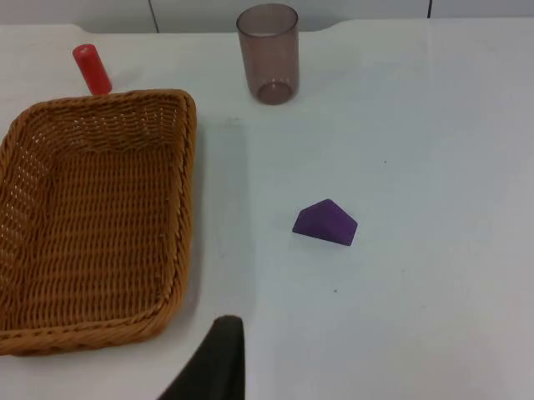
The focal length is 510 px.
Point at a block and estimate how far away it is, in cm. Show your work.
Location: (324, 222)
Edges: (298, 213), (356, 227)
Apparent size = √((356 - 298)² + (227 - 213)²) = 60 px
Real size ≈ 5.6 cm
Depth = focal length · real size / apparent size = 510 · 5.6 / 60 = 47.6 cm
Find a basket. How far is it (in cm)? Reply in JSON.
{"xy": [179, 208], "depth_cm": 44.8}
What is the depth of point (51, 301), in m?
0.455
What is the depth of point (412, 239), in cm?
47.3
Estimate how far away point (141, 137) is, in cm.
57.8
